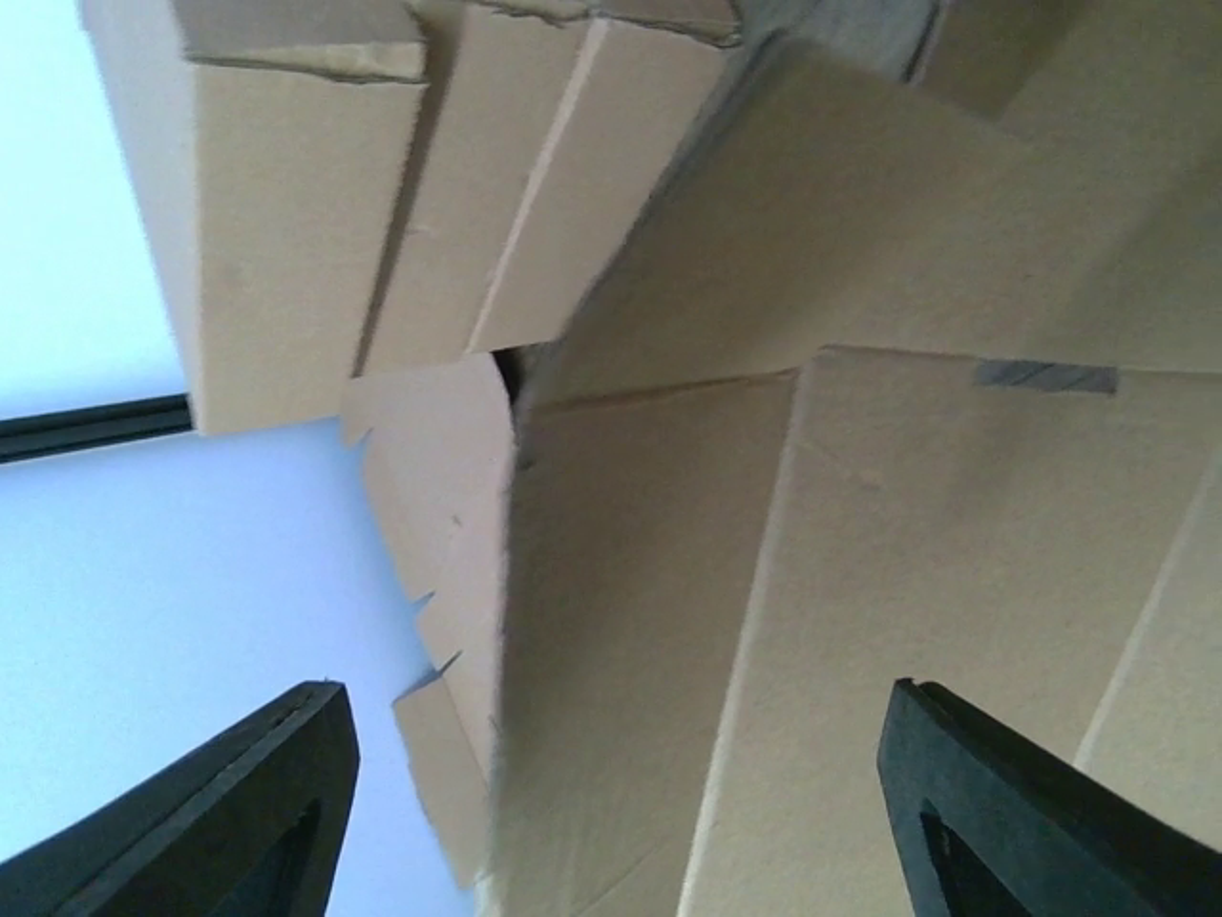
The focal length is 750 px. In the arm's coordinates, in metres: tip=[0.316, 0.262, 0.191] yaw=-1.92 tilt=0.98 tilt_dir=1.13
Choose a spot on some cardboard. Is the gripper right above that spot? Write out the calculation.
Cardboard: at (264, 115)
Going straight down, the gripper lands at: (1190, 465)
Gap right in the image ≈ -0.167 m
Gap up in the image ≈ 0.082 m
Image right, in the arm's axes = (cos(yaw), sin(yaw)) = (cos(-1.92), sin(-1.92)) = (-0.342, -0.940)
Image up, in the arm's axes = (-sin(yaw), cos(yaw)) = (0.940, -0.342)
Move = gap right × image right + gap up × image up = -0.167 × (-0.342, -0.940) + 0.082 × (0.940, -0.342) = (0.134, 0.129) m
Target = tip + move = (0.316, 0.262) + (0.134, 0.129) = (0.450, 0.391) m
Distance to move = √(0.134² + 0.129²) = 0.186 m
Lined up (within 0.02 m)? 0.186 ≥ 0.02, so no
